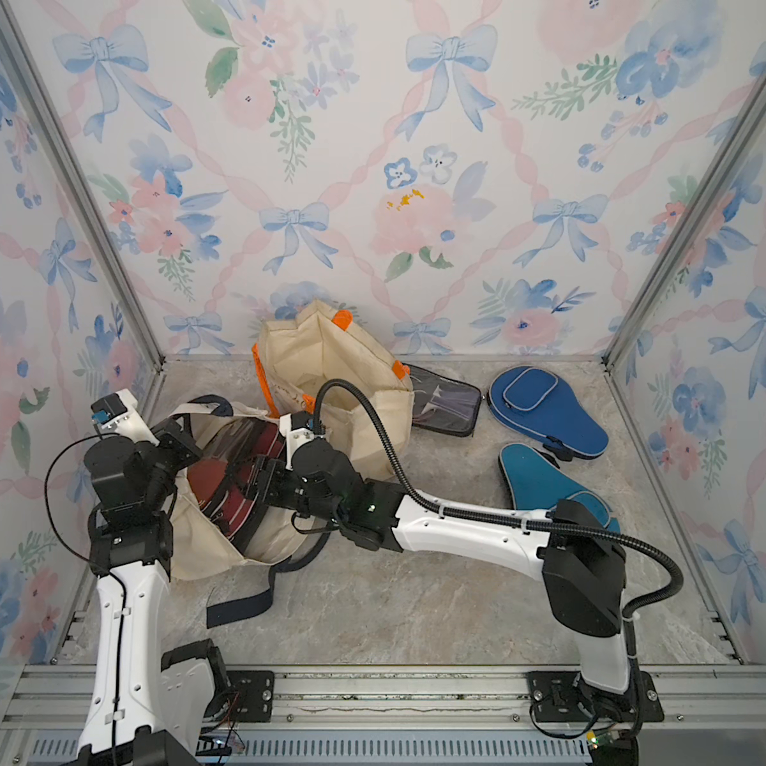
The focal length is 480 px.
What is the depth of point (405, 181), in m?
0.926
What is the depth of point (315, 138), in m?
0.863
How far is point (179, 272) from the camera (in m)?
1.077
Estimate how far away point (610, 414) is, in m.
1.126
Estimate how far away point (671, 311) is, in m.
1.043
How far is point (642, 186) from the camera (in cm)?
92.3
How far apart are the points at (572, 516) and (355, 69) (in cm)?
76.5
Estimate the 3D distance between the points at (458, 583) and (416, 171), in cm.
77.8
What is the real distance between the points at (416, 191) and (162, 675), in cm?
91.9
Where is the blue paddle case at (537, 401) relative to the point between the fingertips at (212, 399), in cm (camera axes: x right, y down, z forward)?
64.0, -0.1, 33.0
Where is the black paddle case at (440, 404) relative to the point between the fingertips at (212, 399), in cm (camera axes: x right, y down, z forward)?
42.3, 0.5, 35.3
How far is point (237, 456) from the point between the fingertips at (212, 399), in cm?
15.5
